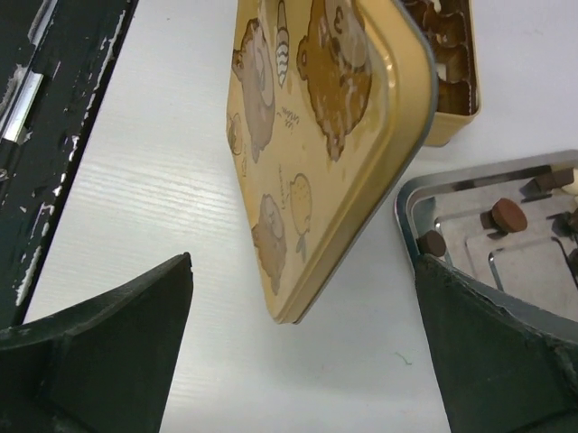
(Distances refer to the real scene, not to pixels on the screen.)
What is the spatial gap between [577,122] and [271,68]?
16.48 inches

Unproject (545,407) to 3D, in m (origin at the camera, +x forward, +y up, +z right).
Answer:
(0.066, -0.034, 0.045)

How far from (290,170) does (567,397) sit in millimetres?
143

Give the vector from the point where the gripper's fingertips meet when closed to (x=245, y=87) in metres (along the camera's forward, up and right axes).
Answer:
(0.107, 0.102, -0.034)

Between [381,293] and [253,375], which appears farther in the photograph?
[381,293]

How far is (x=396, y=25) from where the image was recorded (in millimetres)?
107

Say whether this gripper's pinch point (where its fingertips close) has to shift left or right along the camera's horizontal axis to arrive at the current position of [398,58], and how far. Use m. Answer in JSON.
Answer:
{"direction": "right", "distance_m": 0.024}

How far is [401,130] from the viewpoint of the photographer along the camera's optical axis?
0.351 ft

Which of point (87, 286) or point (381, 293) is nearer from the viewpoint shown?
point (87, 286)

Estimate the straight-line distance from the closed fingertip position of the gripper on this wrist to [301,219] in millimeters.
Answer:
32

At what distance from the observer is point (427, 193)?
14.94 inches

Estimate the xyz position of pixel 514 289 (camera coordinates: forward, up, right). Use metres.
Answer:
(0.365, -0.070, 0.218)

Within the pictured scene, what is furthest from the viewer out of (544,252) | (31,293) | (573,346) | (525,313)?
(544,252)

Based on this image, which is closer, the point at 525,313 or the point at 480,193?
the point at 525,313

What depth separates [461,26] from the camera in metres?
0.390

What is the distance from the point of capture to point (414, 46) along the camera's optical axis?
10.4cm

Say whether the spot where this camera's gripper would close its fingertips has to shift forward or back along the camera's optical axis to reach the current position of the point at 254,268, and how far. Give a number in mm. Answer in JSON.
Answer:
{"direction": "forward", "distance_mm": 188}

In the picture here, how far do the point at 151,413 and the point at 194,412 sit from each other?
0.709 ft

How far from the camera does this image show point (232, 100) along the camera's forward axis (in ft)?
0.975

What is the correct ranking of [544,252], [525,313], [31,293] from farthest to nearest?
1. [544,252]
2. [31,293]
3. [525,313]

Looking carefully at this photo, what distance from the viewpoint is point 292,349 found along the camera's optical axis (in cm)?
32.3

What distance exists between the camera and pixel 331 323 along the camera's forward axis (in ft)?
1.095

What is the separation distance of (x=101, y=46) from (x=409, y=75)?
373 mm

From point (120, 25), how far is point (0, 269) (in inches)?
9.85

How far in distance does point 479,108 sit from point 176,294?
1.085ft

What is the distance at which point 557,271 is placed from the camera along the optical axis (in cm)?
37.7

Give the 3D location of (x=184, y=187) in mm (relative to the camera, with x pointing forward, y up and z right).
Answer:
(351, 26, -92)
